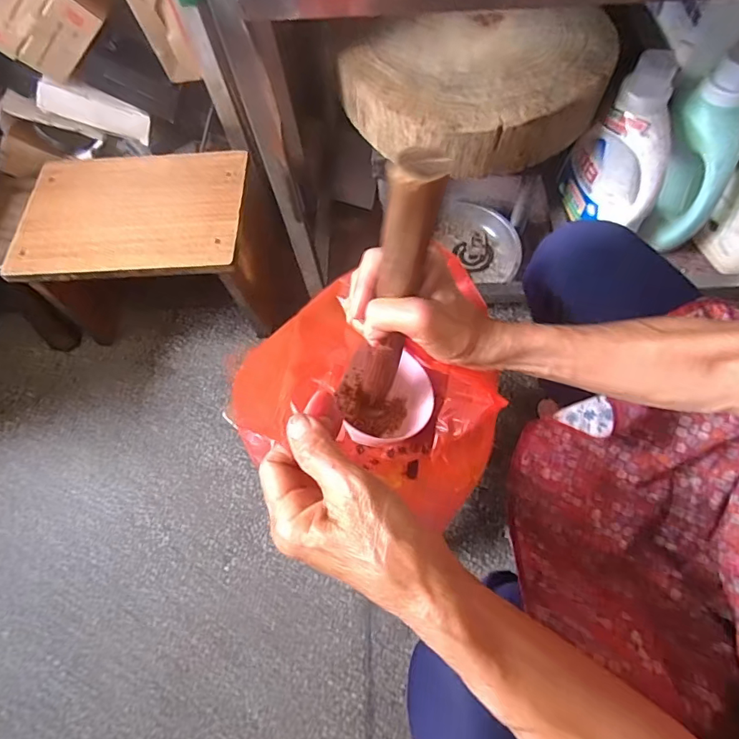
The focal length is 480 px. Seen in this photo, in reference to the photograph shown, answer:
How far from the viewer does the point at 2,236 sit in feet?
2.225

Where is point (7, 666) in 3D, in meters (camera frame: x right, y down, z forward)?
(-0.452, 0.368, 0.618)

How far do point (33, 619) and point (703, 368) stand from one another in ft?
2.644

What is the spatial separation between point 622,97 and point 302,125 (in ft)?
1.800

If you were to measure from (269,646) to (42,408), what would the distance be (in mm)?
501

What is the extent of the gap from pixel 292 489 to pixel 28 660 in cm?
59.8

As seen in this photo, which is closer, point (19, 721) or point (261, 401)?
point (261, 401)

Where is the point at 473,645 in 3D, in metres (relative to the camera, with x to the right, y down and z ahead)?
(0.050, 0.132, 0.235)

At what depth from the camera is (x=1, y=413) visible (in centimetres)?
76.0

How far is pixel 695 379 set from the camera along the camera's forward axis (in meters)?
0.336

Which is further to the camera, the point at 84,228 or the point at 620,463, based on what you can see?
the point at 84,228

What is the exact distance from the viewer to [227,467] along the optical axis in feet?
2.300

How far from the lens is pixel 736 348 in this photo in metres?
0.320

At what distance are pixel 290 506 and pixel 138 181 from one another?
1.964 ft

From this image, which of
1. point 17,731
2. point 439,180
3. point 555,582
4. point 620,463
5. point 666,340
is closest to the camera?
point 439,180

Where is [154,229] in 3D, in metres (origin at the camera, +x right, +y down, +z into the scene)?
(-0.282, -0.186, 0.620)

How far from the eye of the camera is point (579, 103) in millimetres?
579

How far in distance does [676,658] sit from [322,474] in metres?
0.290

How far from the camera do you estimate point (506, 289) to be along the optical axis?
718mm

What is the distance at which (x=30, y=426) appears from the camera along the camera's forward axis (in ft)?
2.449

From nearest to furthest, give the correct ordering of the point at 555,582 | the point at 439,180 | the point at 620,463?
1. the point at 439,180
2. the point at 555,582
3. the point at 620,463

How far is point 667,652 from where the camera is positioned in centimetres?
33.9

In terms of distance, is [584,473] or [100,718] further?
[100,718]
